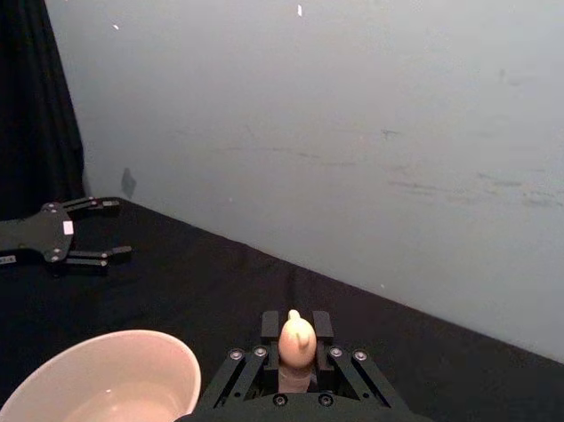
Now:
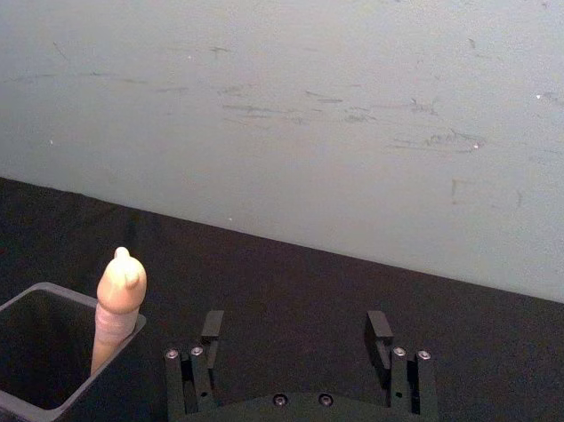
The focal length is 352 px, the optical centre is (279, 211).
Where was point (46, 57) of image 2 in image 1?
[237, 134]
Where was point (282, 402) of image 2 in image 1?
on the gripper
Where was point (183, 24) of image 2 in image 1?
[358, 110]
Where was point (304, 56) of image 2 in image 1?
[479, 140]
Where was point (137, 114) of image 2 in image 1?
[305, 182]
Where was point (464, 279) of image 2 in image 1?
out of view
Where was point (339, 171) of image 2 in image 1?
[511, 254]
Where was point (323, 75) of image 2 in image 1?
[499, 158]
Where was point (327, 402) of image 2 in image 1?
on the gripper
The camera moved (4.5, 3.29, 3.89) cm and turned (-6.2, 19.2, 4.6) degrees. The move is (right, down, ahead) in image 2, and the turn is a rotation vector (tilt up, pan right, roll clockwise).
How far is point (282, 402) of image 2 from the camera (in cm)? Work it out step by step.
In image 1: it moves with the camera, so can't triangulate
Depth by eye ~ 9.8 cm
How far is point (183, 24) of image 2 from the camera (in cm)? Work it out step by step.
In image 1: (358, 110)
Lens distortion: small
Without the rotation = (358, 110) rotated by (6.2, -19.2, -4.6) degrees = (229, 67)
Shift in x = 229 - 183 = 46 px
Pixels from centre = 229 - 279 = -50 px
Depth = (focal length * move right - pixels from centre * move ahead) / shift = (352 * 4.5 - (-50) * 3.89) / 46 = (1584 - (-194.5)) / 46 = 1778.5 / 46 = 38.7 cm
